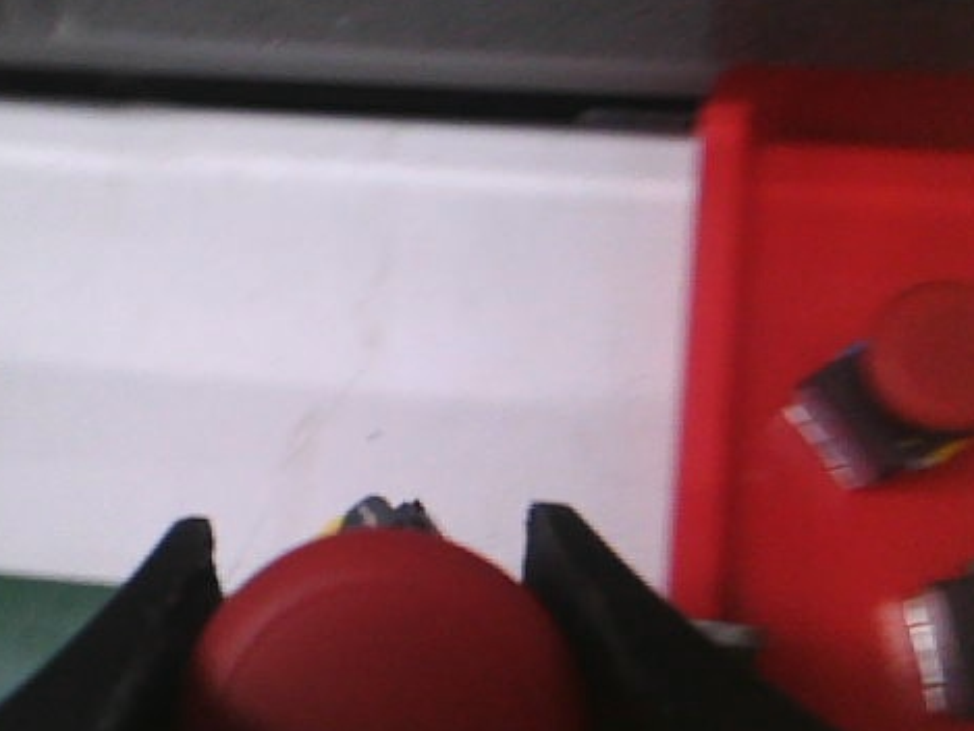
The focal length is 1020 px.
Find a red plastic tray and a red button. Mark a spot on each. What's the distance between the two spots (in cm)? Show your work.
Red plastic tray: pixel (856, 190), depth ≈ 34.8 cm
Red button: pixel (943, 358), depth ≈ 25.4 cm
Offset in the image plane ≈ 5.8 cm
Depth offset = 34.8 − 25.4 = 9.4 cm
Distance = √(offset in the image plane² + depth offset²) = √(5.8² + 9.4²) = 11.0 cm
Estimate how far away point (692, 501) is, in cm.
29.2
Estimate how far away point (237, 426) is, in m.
0.349
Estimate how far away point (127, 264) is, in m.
0.376
